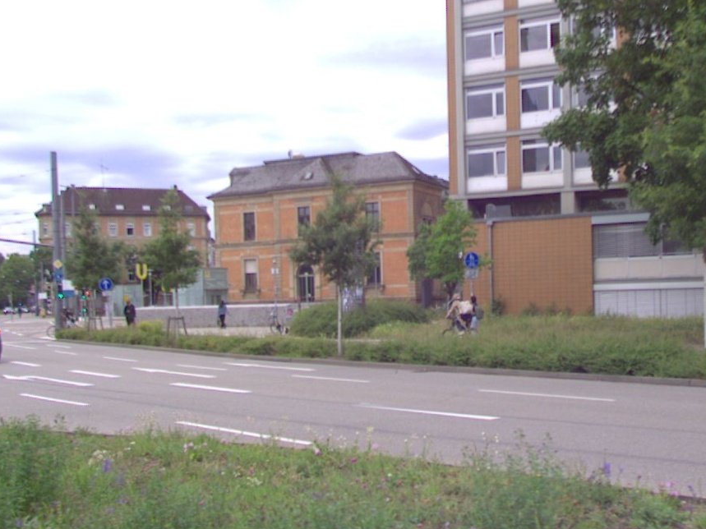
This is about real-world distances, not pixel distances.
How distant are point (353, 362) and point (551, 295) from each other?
54.3 ft

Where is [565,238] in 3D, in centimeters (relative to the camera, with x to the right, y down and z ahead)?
(960, -114, 3637)

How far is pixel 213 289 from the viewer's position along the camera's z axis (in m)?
65.8

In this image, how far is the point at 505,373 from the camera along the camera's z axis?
61.0 feet

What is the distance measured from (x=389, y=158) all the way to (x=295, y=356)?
4681cm

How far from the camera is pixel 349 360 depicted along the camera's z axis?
23.3 meters

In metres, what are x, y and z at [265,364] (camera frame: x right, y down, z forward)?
(-2.70, 3.07, 26.04)

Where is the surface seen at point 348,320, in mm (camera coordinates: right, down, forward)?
(-139, 2241, 33693)

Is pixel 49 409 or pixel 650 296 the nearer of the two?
pixel 49 409

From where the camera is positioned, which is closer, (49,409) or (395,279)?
(49,409)

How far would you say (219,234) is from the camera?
7560 cm

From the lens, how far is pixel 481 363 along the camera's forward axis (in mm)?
18967

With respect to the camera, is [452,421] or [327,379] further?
[327,379]

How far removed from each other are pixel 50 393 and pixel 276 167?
196ft

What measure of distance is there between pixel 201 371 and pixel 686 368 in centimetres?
1358

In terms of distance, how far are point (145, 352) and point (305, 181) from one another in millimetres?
38868

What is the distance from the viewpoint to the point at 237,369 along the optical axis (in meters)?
24.6

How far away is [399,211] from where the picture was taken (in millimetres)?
66972

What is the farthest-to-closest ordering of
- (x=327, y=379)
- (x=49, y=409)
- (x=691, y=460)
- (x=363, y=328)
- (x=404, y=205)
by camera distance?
(x=404, y=205)
(x=363, y=328)
(x=327, y=379)
(x=49, y=409)
(x=691, y=460)

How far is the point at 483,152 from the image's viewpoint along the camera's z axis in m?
51.5

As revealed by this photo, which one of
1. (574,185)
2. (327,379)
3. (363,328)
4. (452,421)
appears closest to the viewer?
(452,421)

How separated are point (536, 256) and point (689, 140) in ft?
71.7

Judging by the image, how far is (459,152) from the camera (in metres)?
51.7
